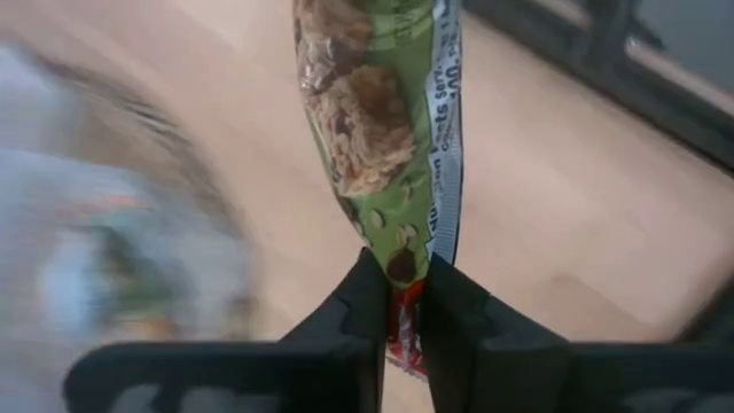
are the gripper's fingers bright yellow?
no, they're black.
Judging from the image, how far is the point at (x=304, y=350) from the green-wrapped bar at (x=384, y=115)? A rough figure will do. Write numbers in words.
five centimetres
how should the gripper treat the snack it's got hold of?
hold it firmly but don't squeeze hard, since what's inside could crumble.
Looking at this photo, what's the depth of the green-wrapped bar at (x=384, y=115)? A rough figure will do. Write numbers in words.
seven centimetres
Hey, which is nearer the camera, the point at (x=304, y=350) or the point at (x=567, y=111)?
the point at (x=304, y=350)
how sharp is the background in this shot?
pretty blurry
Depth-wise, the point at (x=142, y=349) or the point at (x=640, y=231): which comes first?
the point at (x=142, y=349)
